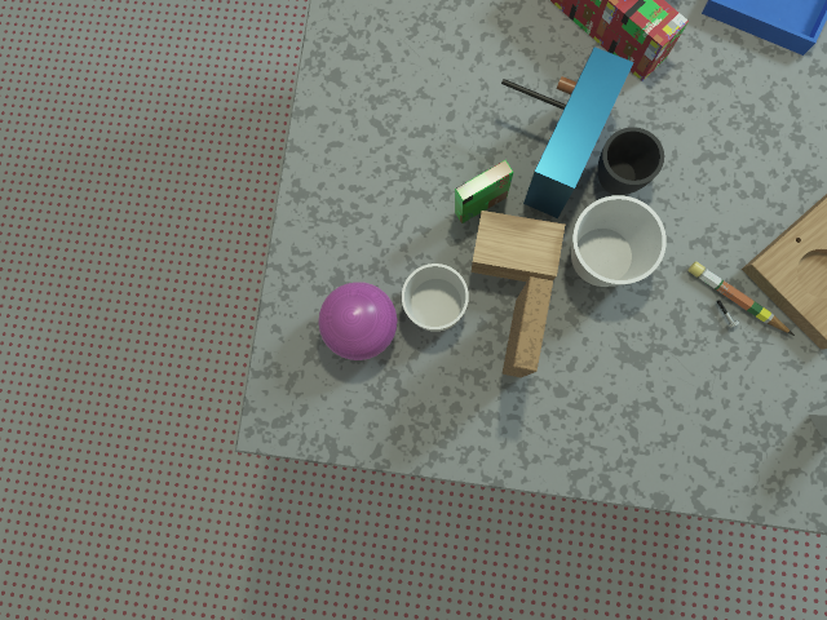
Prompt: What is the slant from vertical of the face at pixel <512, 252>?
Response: 90 deg.

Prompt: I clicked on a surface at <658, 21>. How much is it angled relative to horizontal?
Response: 0 deg.

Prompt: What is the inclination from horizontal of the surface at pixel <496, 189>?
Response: 89 deg.

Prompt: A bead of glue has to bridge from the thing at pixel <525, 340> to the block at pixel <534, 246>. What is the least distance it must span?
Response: 2 centimetres.

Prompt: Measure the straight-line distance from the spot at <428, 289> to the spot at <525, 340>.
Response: 14 centimetres.

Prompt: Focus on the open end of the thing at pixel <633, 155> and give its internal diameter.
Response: 4 centimetres.

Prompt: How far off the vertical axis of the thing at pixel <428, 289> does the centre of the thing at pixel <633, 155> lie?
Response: 20 centimetres.

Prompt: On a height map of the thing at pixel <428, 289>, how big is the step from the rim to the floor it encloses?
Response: 4 centimetres.

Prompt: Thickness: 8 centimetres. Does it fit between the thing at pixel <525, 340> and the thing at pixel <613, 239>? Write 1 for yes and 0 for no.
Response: 0

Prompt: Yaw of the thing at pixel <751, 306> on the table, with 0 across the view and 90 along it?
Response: 37 deg.

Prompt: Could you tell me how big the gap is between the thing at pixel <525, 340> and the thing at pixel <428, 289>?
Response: 4 centimetres.

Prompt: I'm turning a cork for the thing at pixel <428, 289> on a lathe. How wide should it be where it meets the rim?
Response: 5 centimetres.

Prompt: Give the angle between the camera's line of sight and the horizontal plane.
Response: 81 deg.

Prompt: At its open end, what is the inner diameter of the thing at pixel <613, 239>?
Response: 7 centimetres.

